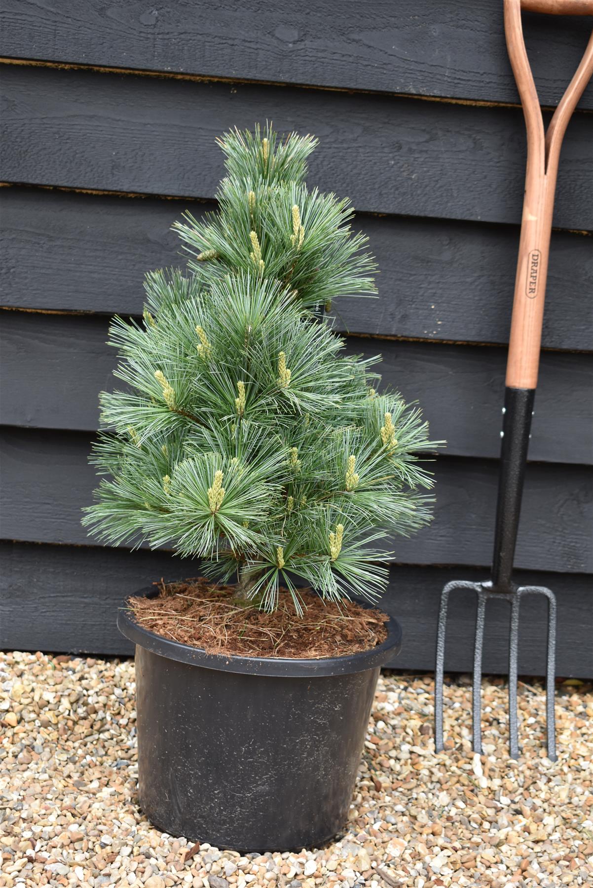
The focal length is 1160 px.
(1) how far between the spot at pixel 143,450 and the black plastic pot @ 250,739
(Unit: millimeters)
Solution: 358 millimeters.
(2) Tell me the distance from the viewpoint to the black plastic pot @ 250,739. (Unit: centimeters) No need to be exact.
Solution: 127 centimeters.
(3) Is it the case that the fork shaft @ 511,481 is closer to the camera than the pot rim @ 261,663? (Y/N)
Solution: N.
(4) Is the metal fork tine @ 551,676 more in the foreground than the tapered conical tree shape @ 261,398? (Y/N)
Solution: N.
